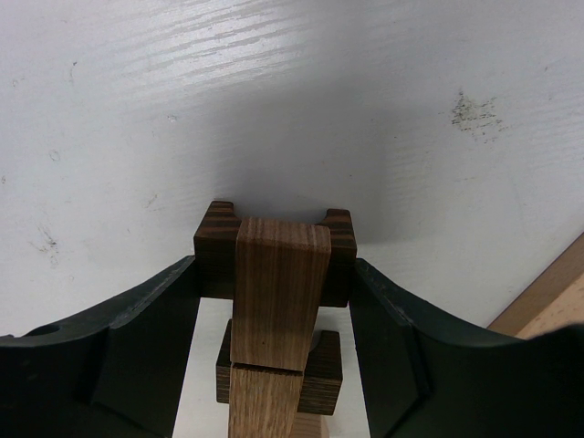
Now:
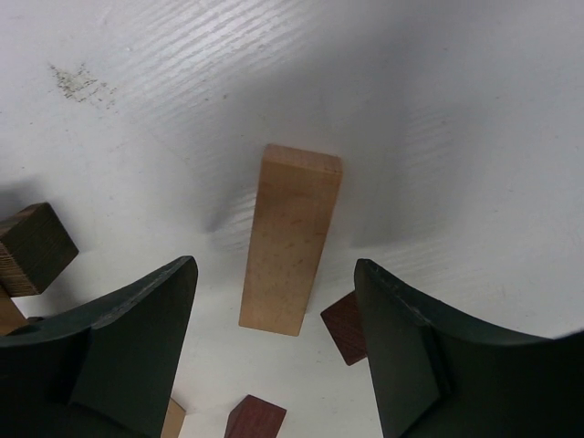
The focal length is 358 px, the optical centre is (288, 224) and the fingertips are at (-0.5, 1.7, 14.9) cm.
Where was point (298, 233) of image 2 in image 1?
out of view
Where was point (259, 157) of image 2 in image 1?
out of view
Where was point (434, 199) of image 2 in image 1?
out of view
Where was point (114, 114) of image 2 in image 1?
[487, 149]
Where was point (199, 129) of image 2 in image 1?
[556, 181]
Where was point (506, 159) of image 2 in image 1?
out of view
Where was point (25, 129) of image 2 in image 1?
[385, 140]
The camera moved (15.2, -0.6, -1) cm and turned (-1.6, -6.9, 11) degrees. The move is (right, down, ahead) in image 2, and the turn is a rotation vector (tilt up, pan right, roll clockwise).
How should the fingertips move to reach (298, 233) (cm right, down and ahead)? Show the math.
In image 1: out of view, so can't triangulate
Depth ~ 14.1 cm
Right of the camera = (x - centre x) * depth / focal length = (298 - 288) * 14.1 / 358 = 0.4 cm
Down from the camera = (y - centre y) * depth / focal length = (233 - 224) * 14.1 / 358 = 0.4 cm
From the fingertips = (right, down, depth) - fingertips = (0.4, 0.4, 14.1) - (-0.5, 1.7, 14.9) = (0.9, -1.3, -0.8) cm
If I closed now, would that point be between the fingertips? maybe
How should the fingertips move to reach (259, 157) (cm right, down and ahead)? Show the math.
In image 1: out of view, so can't triangulate
Depth ~ 14.1 cm
Right of the camera = (x - centre x) * depth / focal length = (259 - 288) * 14.1 / 358 = -1.1 cm
Down from the camera = (y - centre y) * depth / focal length = (157 - 224) * 14.1 / 358 = -2.6 cm
From the fingertips = (right, down, depth) - fingertips = (-1.1, -2.6, 14.1) - (-0.5, 1.7, 14.9) = (-0.6, -4.3, -0.8) cm
If I closed now, would that point be between the fingertips? no
